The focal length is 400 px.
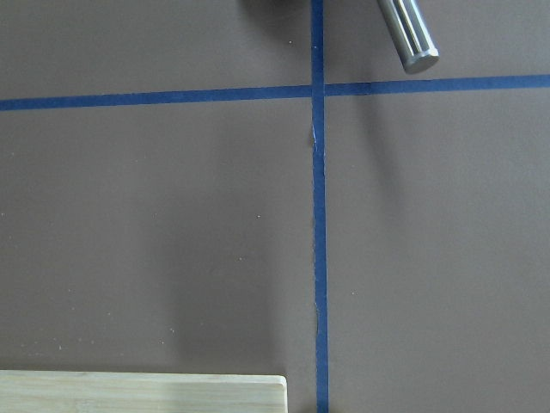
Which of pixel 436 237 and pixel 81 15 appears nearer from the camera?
pixel 436 237

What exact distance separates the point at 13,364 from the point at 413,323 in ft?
1.174

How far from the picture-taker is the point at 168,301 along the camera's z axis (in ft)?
1.138

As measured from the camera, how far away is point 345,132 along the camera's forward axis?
332 millimetres

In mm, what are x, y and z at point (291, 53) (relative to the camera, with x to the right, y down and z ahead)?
(13, -128, 336)

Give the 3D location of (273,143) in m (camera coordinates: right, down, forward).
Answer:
(-0.002, -0.053, 0.337)

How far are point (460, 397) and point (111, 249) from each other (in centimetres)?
32.0

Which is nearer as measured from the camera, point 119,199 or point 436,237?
point 436,237

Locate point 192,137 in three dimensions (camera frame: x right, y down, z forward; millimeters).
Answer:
(-72, -59, 344)

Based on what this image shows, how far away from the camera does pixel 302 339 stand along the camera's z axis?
335mm

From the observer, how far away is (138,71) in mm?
349

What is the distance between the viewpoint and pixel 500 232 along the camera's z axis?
0.320 metres

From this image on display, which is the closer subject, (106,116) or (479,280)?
(479,280)

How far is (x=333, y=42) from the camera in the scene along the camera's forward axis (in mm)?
332

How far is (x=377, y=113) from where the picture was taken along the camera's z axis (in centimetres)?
32.9

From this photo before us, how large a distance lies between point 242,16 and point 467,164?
0.738 feet

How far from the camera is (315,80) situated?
0.333 meters

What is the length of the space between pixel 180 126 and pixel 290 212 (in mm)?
121

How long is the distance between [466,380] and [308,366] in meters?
0.128

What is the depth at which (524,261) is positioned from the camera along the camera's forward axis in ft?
1.042

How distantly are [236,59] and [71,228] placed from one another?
20.9 centimetres
